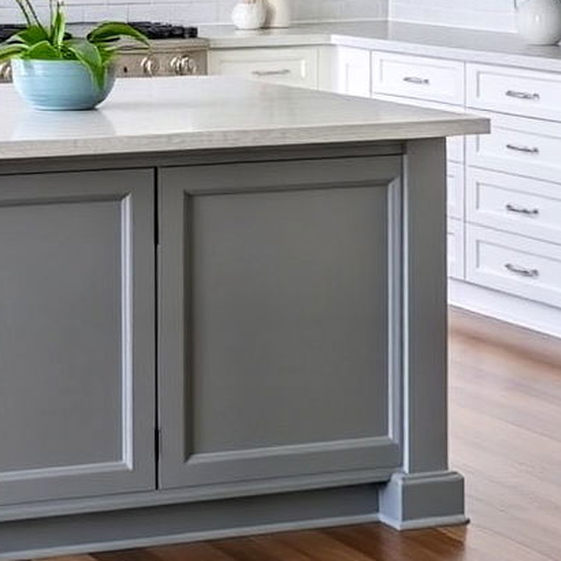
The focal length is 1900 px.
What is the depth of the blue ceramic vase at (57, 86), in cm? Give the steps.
Edges: (12, 82), (114, 84)
Physical span ≈ 23.2 cm
Span in pixels = √((114 − 12)² + (84 − 82)²) = 102 px
Depth = focal length × physical span / span in pixels = 1900 × 23.2 / 102 = 432.2 cm
